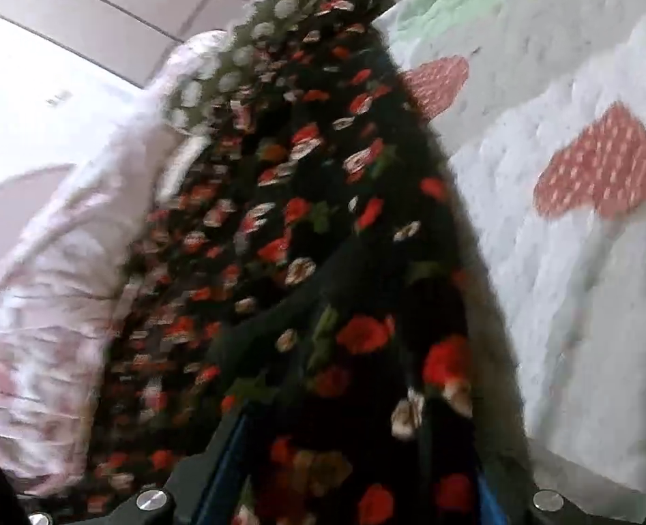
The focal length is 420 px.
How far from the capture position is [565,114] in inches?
4.90

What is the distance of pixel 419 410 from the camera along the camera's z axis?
3.86 inches

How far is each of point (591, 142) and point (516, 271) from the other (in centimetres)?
5.1

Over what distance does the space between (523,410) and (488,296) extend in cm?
3.9

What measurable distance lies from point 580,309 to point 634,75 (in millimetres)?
89

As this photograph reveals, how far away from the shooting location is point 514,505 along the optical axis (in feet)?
0.21

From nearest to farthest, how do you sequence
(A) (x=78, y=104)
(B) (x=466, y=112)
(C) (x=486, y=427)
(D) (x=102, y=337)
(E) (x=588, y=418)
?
(E) (x=588, y=418)
(C) (x=486, y=427)
(B) (x=466, y=112)
(D) (x=102, y=337)
(A) (x=78, y=104)

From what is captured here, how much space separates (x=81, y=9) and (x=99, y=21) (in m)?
0.15

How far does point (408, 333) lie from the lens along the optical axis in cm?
11.3

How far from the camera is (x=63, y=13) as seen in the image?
1810mm

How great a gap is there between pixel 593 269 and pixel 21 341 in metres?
0.86

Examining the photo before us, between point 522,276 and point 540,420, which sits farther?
point 522,276

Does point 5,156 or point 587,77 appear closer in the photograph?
point 587,77

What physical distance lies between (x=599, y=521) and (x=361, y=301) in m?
0.09

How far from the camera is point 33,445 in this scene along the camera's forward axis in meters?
0.62

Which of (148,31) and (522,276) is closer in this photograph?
(522,276)

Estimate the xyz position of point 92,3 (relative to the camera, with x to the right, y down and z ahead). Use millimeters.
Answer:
(-1327, -1525, 1803)

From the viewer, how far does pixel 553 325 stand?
100 mm

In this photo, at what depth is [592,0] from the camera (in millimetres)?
131

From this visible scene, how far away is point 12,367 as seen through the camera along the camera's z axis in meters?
0.63

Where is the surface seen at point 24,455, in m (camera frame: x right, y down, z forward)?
(-0.599, 0.356, 0.605)

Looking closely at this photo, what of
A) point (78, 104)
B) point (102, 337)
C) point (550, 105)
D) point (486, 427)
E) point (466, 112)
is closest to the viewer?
point (486, 427)

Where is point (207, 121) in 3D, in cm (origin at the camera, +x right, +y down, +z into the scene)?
(-19.9, -24.4, 67.4)
